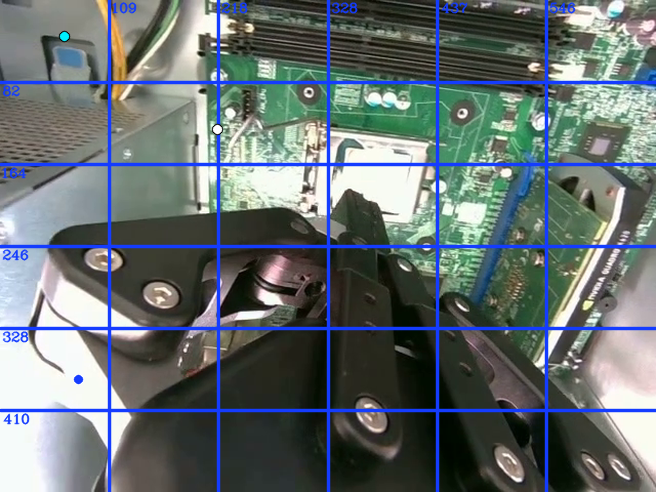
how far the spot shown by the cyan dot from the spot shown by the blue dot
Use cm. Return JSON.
{"result_cm": 19.7}
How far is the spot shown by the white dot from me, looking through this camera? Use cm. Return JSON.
{"result_cm": 20.7}
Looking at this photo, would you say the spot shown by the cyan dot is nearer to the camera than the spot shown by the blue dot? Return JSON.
{"result": false}
